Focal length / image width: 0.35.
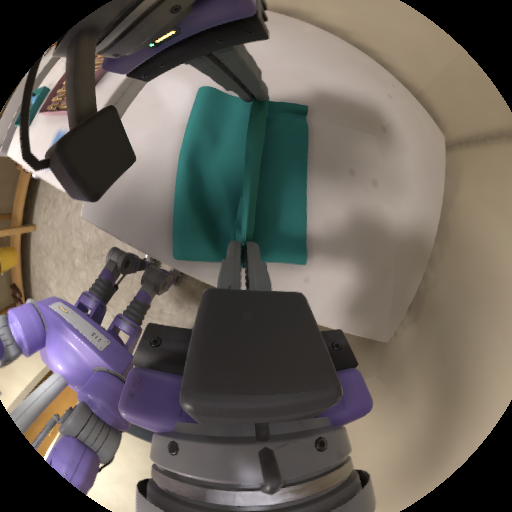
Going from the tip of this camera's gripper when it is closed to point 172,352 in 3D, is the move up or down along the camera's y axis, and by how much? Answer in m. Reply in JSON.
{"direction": "down", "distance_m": 0.038}

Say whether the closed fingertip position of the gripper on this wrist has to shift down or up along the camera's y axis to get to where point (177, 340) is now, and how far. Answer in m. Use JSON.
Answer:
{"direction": "down", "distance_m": 0.036}

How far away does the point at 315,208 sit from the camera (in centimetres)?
19.8

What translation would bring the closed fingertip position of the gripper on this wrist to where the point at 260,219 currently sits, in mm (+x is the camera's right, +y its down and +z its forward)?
(17, -34, 24)

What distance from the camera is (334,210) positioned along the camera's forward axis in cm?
20.1

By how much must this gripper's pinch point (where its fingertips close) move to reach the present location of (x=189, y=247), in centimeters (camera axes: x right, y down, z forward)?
(-5.6, -0.2, 0.4)

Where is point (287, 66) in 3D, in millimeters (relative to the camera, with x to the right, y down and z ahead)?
(47, -285, 152)

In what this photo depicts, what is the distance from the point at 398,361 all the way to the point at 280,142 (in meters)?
0.480

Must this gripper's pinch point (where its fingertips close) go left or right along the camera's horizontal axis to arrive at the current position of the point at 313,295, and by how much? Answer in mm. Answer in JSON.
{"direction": "right", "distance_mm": 87}

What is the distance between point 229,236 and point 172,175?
0.100m

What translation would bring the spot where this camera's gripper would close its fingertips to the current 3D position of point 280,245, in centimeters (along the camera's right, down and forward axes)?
(3.9, -0.5, 2.7)

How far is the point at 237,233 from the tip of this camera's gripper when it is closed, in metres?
0.016

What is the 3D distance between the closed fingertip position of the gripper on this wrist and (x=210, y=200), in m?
0.066

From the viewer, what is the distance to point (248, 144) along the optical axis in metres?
0.141

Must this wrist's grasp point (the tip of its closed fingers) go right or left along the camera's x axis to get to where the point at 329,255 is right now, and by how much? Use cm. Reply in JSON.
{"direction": "right", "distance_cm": 10.5}

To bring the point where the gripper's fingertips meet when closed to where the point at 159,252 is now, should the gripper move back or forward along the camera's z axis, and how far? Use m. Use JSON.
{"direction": "forward", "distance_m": 0.020}

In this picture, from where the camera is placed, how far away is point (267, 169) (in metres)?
0.183

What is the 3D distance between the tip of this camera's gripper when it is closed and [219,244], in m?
0.032

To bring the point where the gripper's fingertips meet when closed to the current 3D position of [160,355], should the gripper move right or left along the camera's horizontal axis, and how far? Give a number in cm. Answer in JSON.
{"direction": "left", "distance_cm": 1.9}

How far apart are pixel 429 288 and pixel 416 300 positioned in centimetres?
4.4
